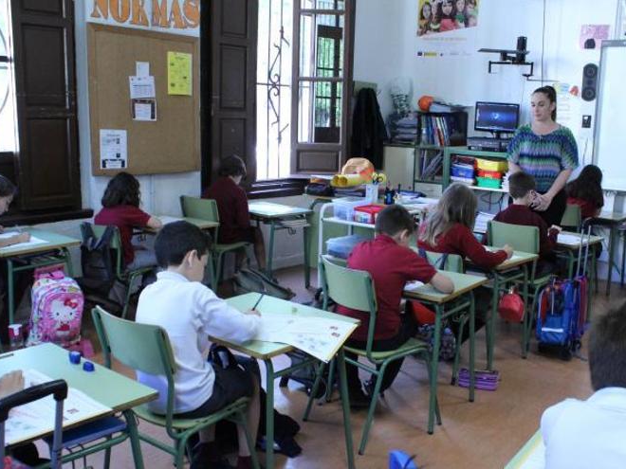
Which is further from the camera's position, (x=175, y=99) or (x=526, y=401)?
(x=175, y=99)

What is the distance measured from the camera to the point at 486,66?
6.98 metres

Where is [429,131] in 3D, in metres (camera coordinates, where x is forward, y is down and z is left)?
(7.18, -1.07, -1.21)

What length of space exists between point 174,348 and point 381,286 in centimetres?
110

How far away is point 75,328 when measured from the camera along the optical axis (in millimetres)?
4021

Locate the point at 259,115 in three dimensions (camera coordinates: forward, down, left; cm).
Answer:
(661, -114, 51)

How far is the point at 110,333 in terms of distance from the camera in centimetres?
236

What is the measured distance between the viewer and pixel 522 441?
3198 millimetres

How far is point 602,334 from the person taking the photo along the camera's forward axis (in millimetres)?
1442

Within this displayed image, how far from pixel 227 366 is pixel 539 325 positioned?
2.37m

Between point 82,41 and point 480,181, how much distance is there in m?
3.81

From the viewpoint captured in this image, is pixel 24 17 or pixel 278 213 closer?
pixel 24 17

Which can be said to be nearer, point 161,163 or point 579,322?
point 579,322

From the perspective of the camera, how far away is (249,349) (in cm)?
235

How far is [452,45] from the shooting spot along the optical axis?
7.20 metres

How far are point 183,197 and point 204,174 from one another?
0.54 meters

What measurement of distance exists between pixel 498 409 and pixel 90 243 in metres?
2.77

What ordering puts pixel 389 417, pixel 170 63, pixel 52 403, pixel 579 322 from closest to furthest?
pixel 52 403, pixel 389 417, pixel 579 322, pixel 170 63

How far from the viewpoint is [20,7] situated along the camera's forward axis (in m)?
4.57

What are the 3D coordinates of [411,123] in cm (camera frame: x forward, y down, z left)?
(724, -116, -103)

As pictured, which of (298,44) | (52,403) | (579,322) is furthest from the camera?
(298,44)

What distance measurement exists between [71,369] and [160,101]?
11.9ft

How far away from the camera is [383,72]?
7507 millimetres
